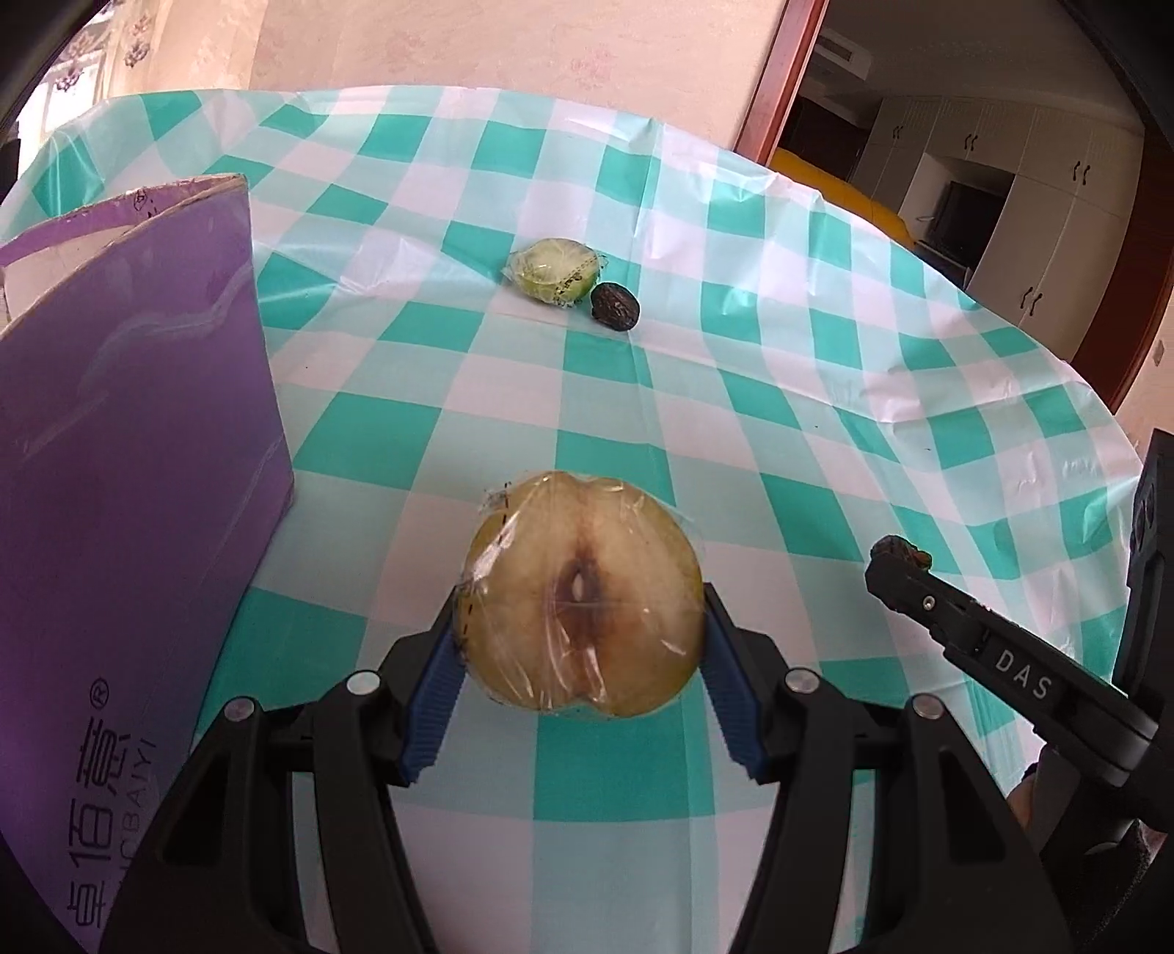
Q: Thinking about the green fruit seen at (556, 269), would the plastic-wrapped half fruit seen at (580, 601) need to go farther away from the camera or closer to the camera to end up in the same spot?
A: Farther
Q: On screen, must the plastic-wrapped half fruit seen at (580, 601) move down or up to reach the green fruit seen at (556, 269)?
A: Up
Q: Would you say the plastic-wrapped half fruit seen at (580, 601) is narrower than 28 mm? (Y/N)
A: N
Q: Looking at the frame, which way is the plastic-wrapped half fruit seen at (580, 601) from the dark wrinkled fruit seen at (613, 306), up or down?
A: Down
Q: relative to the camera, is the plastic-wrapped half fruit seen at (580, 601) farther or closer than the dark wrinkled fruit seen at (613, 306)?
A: Closer
